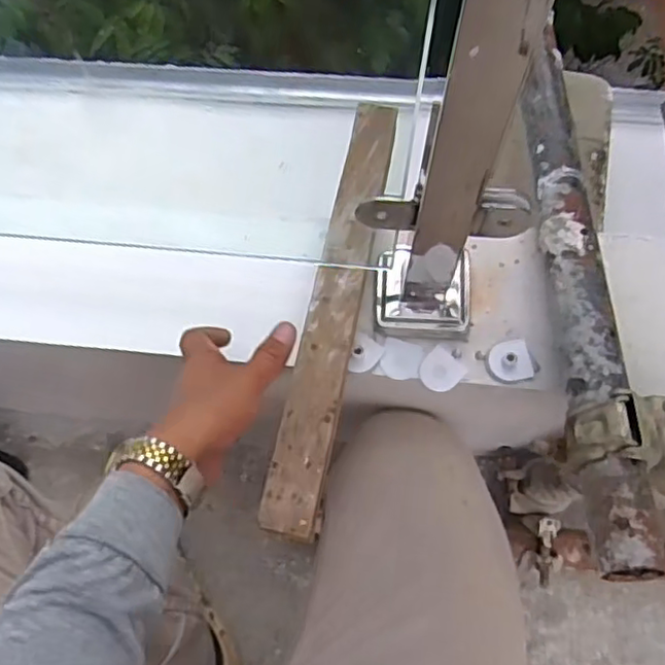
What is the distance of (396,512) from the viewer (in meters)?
0.568

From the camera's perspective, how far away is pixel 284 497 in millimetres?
493

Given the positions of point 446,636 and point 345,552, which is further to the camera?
point 345,552

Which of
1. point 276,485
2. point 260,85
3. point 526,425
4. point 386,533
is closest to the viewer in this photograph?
point 276,485

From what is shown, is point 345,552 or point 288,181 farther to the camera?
point 288,181

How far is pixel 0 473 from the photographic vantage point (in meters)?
0.442

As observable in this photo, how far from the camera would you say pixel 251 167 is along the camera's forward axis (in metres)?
1.106

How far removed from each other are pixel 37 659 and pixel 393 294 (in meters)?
0.394

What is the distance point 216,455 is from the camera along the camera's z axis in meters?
0.434

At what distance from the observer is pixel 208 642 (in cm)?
69.5

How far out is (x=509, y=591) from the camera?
0.558 meters

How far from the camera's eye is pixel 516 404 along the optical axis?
2.573 feet

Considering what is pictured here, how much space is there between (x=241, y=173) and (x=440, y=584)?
0.778 meters

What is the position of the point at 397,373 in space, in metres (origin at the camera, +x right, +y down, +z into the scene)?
(0.058, 0.036, 0.587)

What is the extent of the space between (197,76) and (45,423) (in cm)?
69.6

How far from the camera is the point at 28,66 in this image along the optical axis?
1.206 m

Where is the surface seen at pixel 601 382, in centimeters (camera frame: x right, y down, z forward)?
(20.6, 3.9, 50.9)

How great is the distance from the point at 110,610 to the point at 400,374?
1.066ft

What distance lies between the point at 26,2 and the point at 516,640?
2.567 metres

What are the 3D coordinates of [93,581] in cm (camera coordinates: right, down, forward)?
(-12.6, 13.1, 34.0)

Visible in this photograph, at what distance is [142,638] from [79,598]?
4.9cm

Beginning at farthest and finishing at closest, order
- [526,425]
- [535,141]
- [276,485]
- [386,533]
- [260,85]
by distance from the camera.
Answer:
[260,85] > [526,425] > [535,141] > [386,533] > [276,485]
